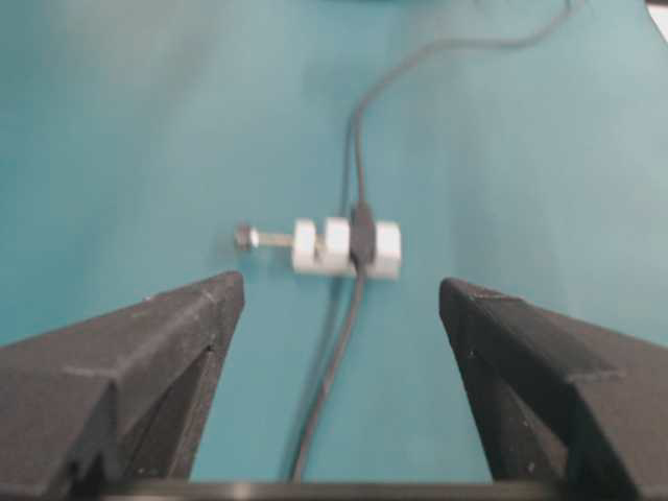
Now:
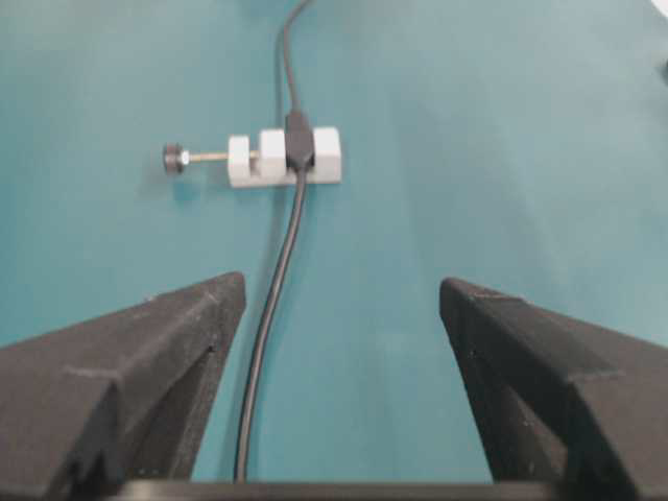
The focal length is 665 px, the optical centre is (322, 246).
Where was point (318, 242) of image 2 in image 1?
[370, 337]
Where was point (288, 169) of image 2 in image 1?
[349, 260]
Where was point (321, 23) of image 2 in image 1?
[391, 110]
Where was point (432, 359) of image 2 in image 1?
[467, 471]
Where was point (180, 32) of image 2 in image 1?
[257, 104]
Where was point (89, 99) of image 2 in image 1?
[168, 163]
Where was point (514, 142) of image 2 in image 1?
[563, 257]
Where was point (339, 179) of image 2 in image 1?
[396, 277]
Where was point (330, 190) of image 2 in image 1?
[386, 287]
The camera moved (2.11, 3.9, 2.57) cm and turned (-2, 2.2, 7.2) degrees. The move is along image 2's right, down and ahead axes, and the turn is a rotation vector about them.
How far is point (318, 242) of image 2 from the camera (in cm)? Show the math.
Same point in image 1: (370, 337)
Lens distortion: small
Corrected for the turn = (370, 337) rotated by (2, -2.2, -7.2) degrees = (354, 308)
Parallax in y = 308 − 242 = 66 px
Pixels from centre = 308 − 246 = 62 px
Depth = (focal length × move down − pixels from centre × move ahead) / parallax = (665 × 3.9 − 62 × 2.57) / 66 = (2593.5 − 159.34) / 66 = 2434.16 / 66 = 36.9 cm
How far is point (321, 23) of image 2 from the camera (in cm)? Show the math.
Same point in image 1: (391, 110)
Lens distortion: small
Corrected for the turn = (391, 110) rotated by (2, -2.2, -7.2) degrees = (347, 80)
Parallax in y = 80 − 23 = 57 px
Pixels from centre = 80 − 246 = -166 px
Depth = (focal length × move down − pixels from centre × move ahead) / parallax = (665 × 3.9 − (-166) × 2.57) / 57 = (2593.5 − (-426.62)) / 57 = 3020.12 / 57 = 53.0 cm
